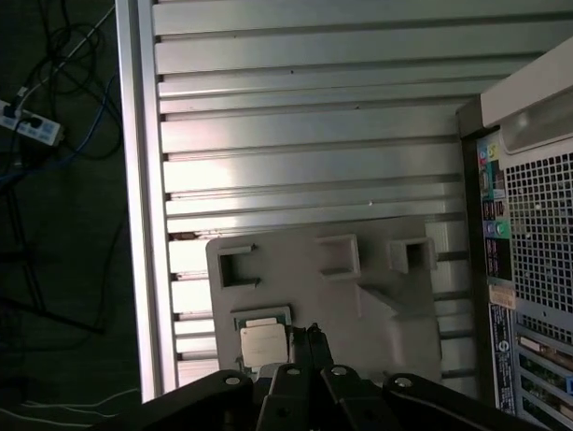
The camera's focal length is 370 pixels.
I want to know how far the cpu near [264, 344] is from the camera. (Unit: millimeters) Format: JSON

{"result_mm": 345}

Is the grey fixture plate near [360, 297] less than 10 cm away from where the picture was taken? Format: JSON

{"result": false}

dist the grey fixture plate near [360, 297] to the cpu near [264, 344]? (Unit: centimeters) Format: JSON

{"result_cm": 10.2}

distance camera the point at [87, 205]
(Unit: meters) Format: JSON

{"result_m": 1.193}

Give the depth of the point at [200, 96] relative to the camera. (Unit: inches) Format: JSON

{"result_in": 14.6}

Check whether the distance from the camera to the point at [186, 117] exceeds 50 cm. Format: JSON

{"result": false}

